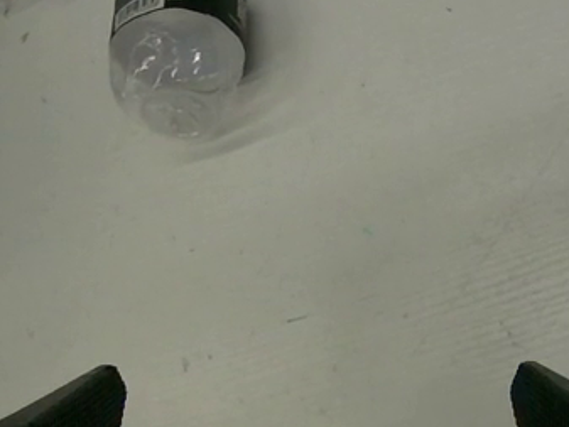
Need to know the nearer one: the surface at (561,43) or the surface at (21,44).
the surface at (561,43)
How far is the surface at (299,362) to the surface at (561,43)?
approximately 180 millimetres
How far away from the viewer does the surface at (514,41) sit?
approximately 293 millimetres
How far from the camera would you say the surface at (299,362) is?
approximately 300 millimetres
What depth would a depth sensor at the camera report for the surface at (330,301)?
approximately 300 millimetres
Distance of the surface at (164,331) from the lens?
approximately 333 millimetres
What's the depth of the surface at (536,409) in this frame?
approximately 127 millimetres
